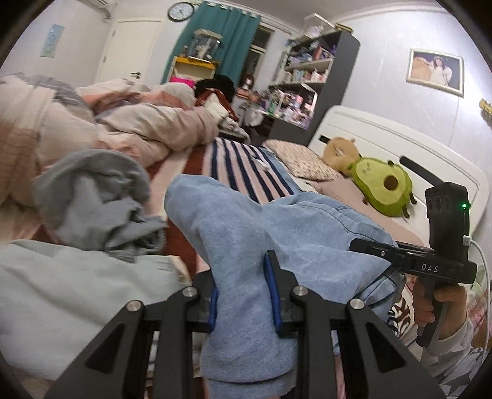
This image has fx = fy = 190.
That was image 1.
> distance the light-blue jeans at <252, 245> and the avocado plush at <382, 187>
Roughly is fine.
94 centimeters
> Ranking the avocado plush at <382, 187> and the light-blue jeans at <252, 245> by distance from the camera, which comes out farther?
the avocado plush
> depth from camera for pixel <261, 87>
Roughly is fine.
264 centimeters
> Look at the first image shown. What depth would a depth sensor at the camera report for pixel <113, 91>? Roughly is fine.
42 centimeters
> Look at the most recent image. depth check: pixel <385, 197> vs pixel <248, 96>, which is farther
pixel <248, 96>
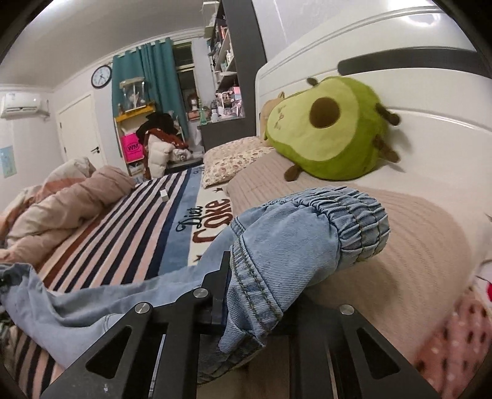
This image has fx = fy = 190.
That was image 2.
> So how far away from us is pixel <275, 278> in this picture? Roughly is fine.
8 centimeters
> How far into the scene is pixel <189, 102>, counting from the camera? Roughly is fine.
250 centimeters
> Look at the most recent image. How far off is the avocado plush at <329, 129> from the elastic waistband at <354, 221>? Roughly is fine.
36 centimeters
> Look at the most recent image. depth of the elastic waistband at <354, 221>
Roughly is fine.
9 centimeters
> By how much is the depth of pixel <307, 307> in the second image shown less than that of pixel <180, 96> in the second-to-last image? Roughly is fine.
66 centimeters
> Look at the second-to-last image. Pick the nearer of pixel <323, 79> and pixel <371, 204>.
pixel <371, 204>
